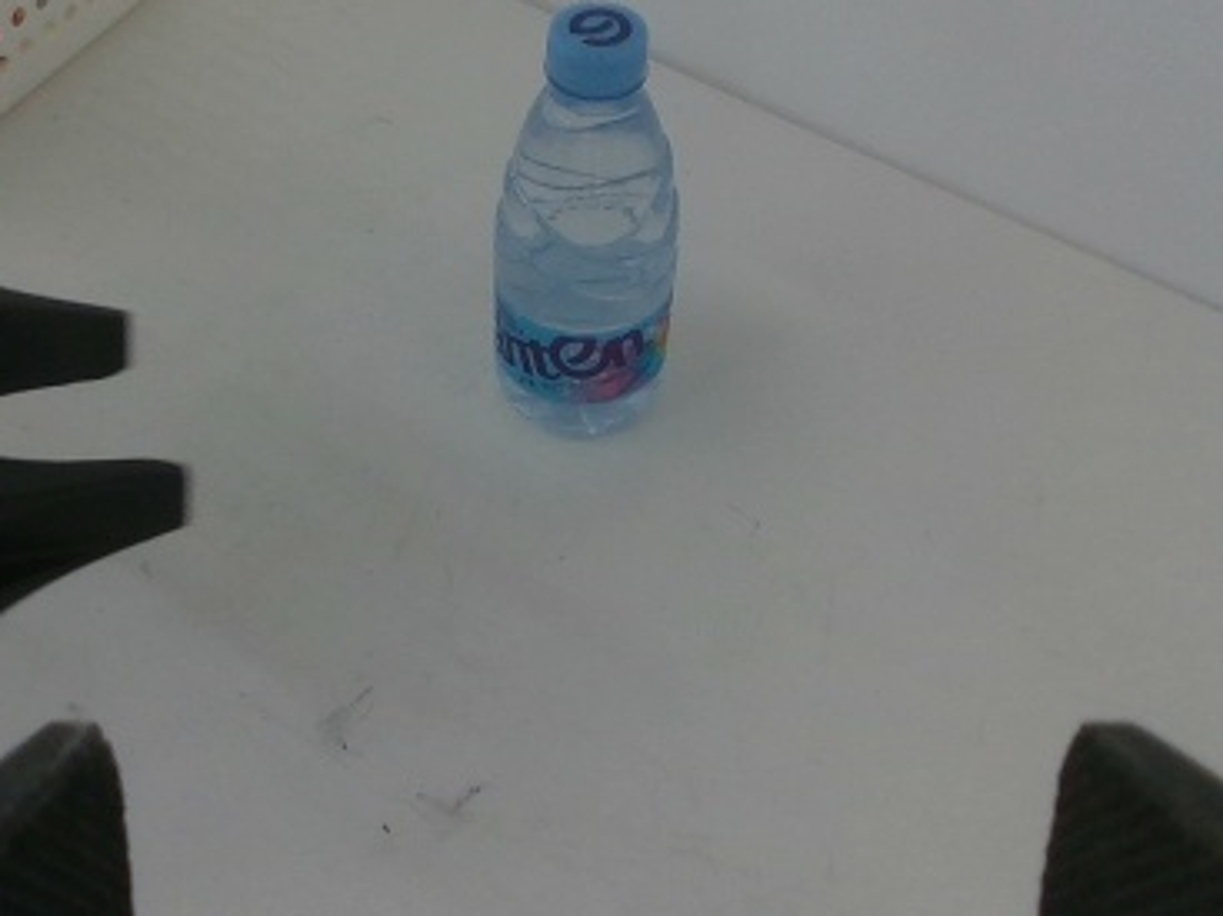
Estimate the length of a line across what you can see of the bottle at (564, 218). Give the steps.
Actual size ≈ 6.1 cm
Endpoints: (494, 218), (678, 218)
Size in the image = 678 - 494 = 184 px
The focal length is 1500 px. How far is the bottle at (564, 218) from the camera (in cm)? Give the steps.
Distance from the camera = focal length · actual size / size in the image = 1500 · 6.1 / 184 = 49.7 cm
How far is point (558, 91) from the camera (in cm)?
46.5
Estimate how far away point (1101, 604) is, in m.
0.525
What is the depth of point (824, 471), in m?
0.561
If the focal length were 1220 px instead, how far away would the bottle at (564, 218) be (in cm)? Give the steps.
Distance from the camera = focal length · actual size / size in the image = 1220 · 6.1 / 184 = 40.4 cm
